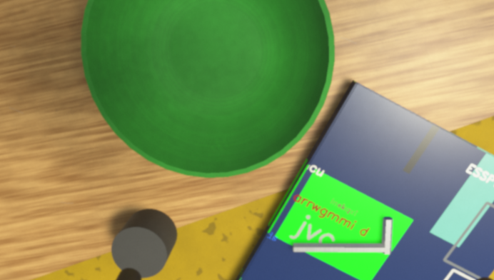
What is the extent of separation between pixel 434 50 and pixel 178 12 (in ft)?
0.517

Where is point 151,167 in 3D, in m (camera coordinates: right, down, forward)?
(-0.066, 0.019, 0.322)

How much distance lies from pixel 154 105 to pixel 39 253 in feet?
0.506

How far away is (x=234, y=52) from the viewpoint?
292mm

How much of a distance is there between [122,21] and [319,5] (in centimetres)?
11.6

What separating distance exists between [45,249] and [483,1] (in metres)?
0.339

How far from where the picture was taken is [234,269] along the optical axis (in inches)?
13.26

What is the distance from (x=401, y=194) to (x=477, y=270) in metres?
0.074

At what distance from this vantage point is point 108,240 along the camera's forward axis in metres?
0.340

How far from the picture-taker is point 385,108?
0.924ft

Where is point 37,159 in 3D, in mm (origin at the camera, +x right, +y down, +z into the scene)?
(-147, 14, 327)

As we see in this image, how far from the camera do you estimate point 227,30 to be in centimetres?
28.9

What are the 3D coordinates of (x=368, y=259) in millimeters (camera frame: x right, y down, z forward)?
(81, 80, 309)

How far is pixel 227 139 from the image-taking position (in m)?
0.292

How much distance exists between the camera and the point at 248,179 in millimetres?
318

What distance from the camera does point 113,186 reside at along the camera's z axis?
12.90 inches

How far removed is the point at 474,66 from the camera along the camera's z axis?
286mm
